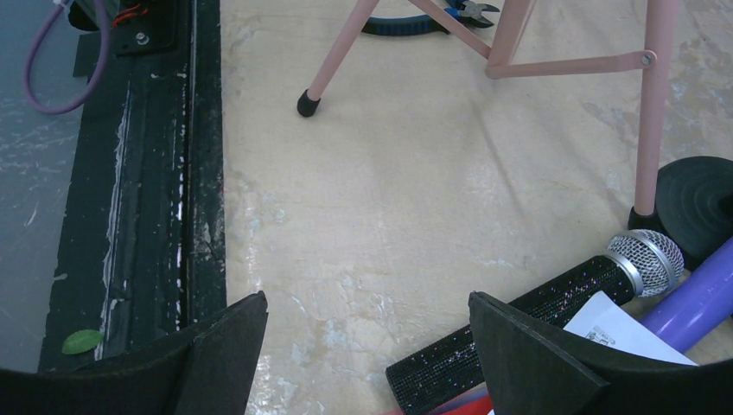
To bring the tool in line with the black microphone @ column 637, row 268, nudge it right.
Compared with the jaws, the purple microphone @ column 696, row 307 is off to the right.
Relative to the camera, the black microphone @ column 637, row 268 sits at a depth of 26.4 cm.
